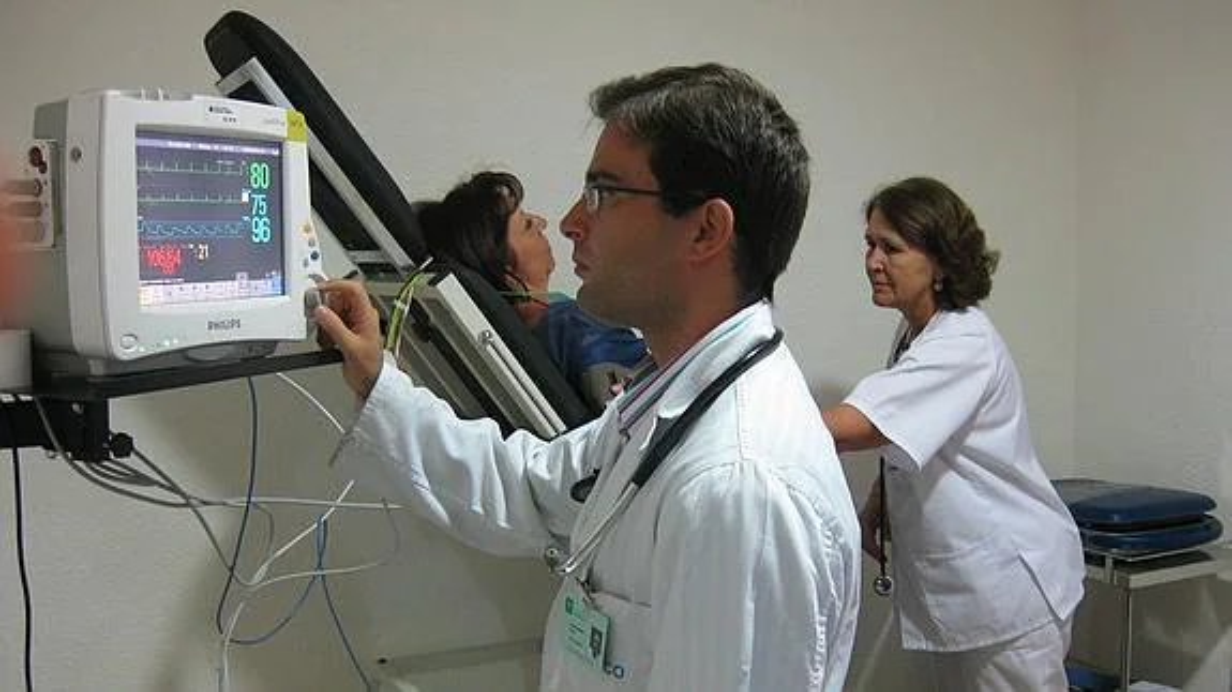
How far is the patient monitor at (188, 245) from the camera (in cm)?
108.1
